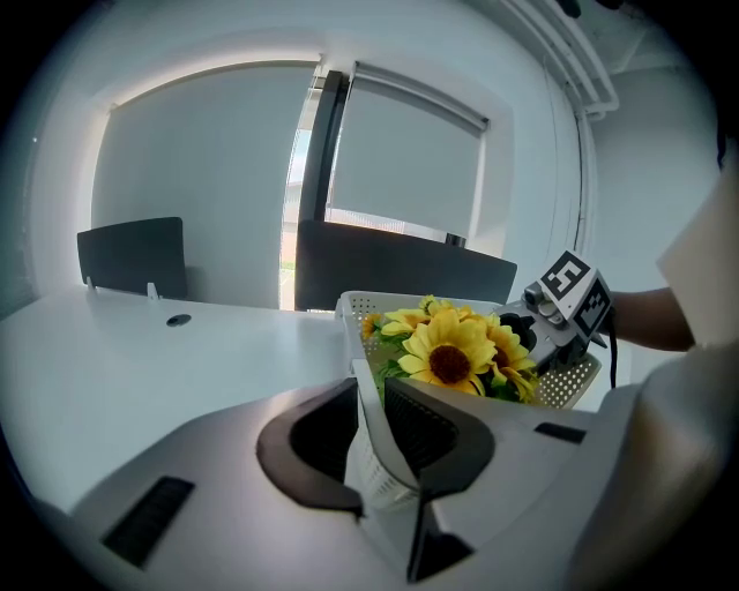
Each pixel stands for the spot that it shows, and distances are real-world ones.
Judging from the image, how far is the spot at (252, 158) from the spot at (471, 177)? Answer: 939 millimetres.
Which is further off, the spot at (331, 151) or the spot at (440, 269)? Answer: The spot at (331, 151).
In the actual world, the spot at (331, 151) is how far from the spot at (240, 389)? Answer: 808 millimetres.
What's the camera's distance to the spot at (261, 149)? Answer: 435 millimetres.
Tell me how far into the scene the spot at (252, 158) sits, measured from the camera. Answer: 437 millimetres.
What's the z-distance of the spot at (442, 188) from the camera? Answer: 678 millimetres.
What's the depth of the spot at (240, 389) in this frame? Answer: 206 millimetres.
